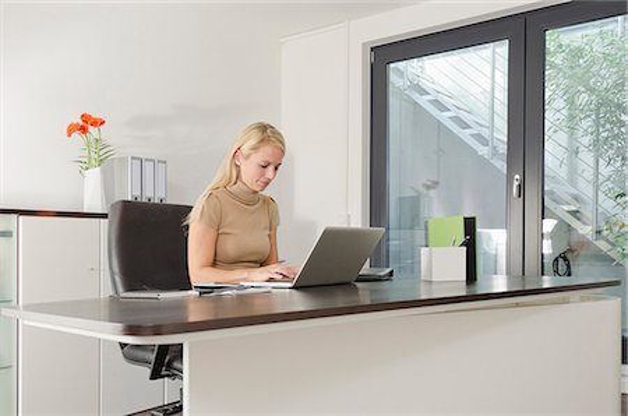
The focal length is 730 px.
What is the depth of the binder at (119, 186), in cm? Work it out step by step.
Edges: (107, 160), (106, 210)
True size ≈ 25.1 cm
Apparent size = √((107 − 106)² + (210 − 160)²) = 50 px
Depth = focal length × true size / apparent size = 730 × 25.1 / 50 = 366.5 cm
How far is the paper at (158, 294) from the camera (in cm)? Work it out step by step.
Edges: (118, 295), (199, 294)
True size ≈ 19.1 cm
Apparent size = √((199 − 118)² + (295 − 294)²) = 81 px
Depth = focal length × true size / apparent size = 730 × 19.1 / 81 = 172.1 cm
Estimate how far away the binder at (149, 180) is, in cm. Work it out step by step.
Edges: (148, 158), (148, 201)
True size ≈ 22.0 cm
Apparent size = 201 − 158 = 43 px
Depth = focal length × true size / apparent size = 730 × 22.0 / 43 = 373.5 cm
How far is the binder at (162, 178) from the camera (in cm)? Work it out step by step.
Edges: (161, 159), (161, 202)
True size ≈ 22.2 cm
Apparent size = 202 − 159 = 43 px
Depth = focal length × true size / apparent size = 730 × 22.2 / 43 = 376.9 cm
